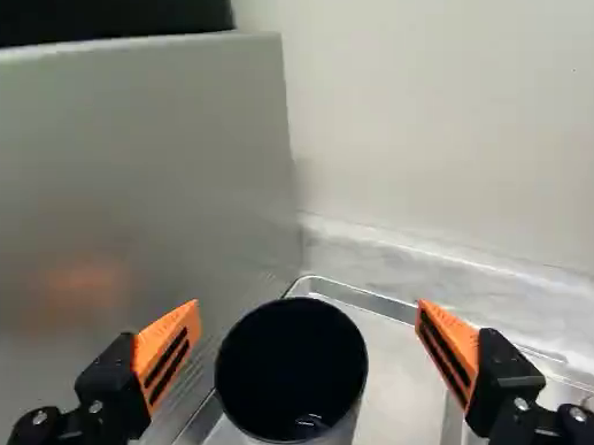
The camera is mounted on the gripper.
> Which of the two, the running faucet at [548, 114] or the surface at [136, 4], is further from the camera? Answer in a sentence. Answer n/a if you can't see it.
n/a
> How far is the metal tray at [405, 399] from me, looking through this camera? Tell me briefly. Answer n/a if you can't see it.
27.3 centimetres or so.
> What's nearer the camera in this picture, the surface at [213, 123] or the surface at [465, 369]? Tell me briefly.
Going with the surface at [465, 369].
